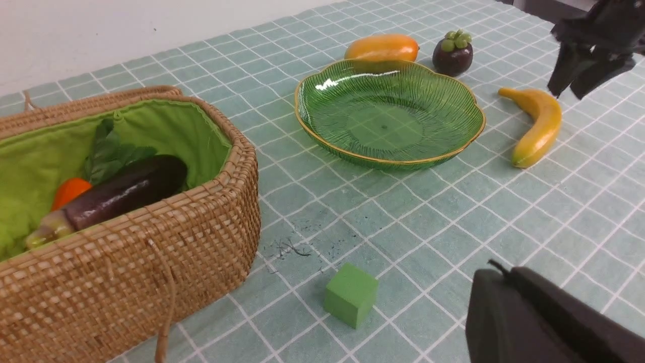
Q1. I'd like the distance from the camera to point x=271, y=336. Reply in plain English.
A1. The camera is separated from point x=271, y=336 by 388 mm.

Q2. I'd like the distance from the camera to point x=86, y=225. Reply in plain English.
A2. The camera is separated from point x=86, y=225 by 362 mm.

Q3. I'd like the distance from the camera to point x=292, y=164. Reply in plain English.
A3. The camera is separated from point x=292, y=164 by 560 mm.

